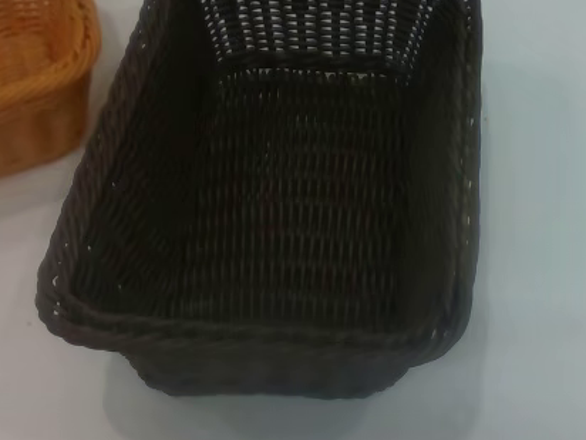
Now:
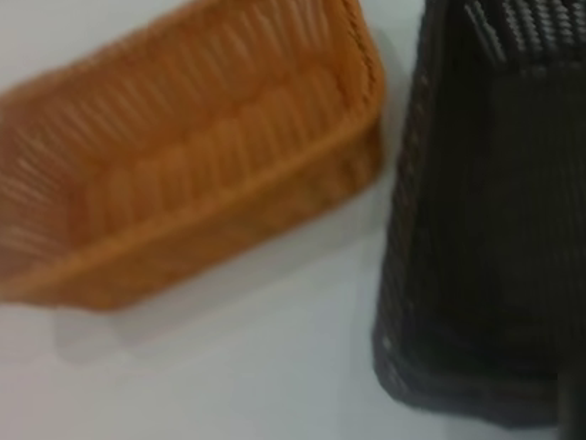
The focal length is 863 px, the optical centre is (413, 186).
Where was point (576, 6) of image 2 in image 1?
[307, 16]
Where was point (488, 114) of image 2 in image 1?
[206, 103]
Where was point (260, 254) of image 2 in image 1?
out of view
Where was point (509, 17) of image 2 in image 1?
[241, 13]
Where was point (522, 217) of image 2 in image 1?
[225, 201]
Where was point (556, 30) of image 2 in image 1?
[285, 35]
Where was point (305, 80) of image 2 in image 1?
[13, 44]
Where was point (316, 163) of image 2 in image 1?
[9, 108]
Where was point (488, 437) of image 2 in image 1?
[152, 408]
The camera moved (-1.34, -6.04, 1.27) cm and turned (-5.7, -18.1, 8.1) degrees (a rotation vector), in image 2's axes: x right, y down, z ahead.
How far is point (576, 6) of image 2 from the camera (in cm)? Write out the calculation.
Same point in image 1: (307, 16)
Lens distortion: small
Without the rotation = (307, 16) rotated by (5.7, 18.1, -8.1) degrees = (552, -80)
Parallax in y = -80 - 6 = -86 px
Pixels from centre = -80 - 186 = -266 px
Depth = (focal length * move down - pixels from centre * move ahead) / parallax = (863 * (-6.04) - (-266) * 1.27) / (-86) = (-5212.52 - (-337.82)) / (-86) = -4874.7 / (-86) = 56.7 cm
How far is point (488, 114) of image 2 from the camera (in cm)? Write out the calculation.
Same point in image 1: (206, 103)
Lens distortion: small
Without the rotation = (206, 103) rotated by (5.7, 18.1, -8.1) degrees = (466, 29)
Parallax in y = 29 - 114 = -85 px
Pixels from centre = 29 - 186 = -157 px
Depth = (focal length * move down - pixels from centre * move ahead) / parallax = (863 * (-6.04) - (-157) * 1.27) / (-85) = (-5212.52 - (-199.39)) / (-85) = -5013.13 / (-85) = 59.0 cm
